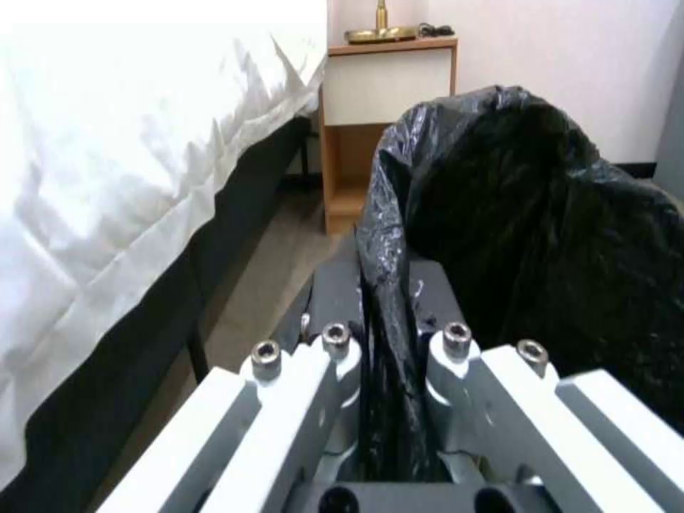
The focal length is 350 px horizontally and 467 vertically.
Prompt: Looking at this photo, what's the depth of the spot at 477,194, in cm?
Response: The spot at 477,194 sits about 17.7 centimetres away.

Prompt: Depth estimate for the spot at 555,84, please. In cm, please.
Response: Its depth is about 129.3 centimetres.

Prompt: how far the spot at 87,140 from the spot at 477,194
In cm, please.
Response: Just about 28.0 centimetres.

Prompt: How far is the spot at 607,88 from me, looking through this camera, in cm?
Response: Its depth is about 127.5 centimetres.

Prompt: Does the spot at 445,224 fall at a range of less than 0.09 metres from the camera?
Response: no

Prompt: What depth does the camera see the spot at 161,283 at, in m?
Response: 0.436 metres from the camera.

